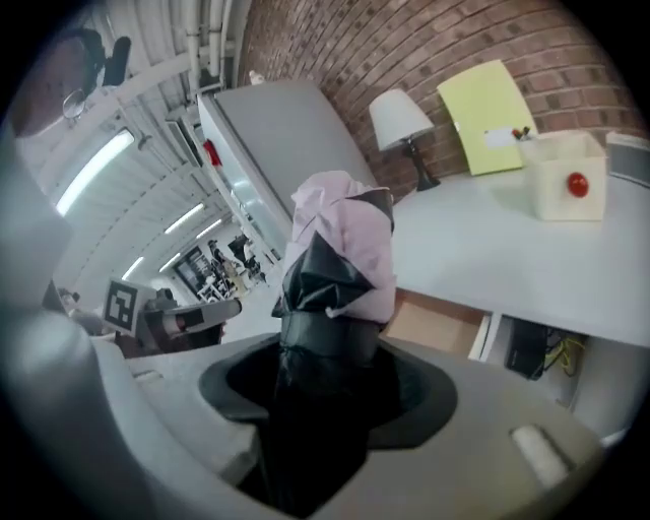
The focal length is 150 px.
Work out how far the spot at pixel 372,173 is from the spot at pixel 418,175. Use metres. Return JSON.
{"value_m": 0.338}
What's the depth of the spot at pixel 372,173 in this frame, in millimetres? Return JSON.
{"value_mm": 765}
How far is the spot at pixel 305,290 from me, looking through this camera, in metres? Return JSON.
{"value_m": 0.080}
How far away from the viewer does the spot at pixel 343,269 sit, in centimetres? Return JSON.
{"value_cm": 7.9}
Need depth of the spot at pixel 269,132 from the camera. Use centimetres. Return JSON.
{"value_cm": 45.5}
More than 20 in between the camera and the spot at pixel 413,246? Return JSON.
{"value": false}
